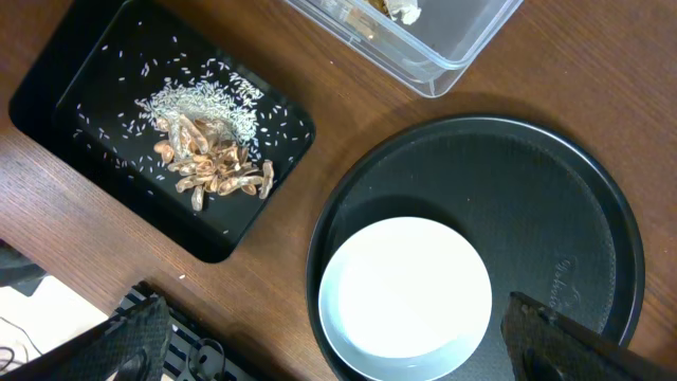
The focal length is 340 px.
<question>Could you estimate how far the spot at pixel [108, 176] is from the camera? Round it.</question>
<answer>~38 cm</answer>
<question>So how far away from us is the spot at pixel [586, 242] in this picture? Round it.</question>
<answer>~38 cm</answer>
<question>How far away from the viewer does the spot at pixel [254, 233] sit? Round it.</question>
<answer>~39 cm</answer>
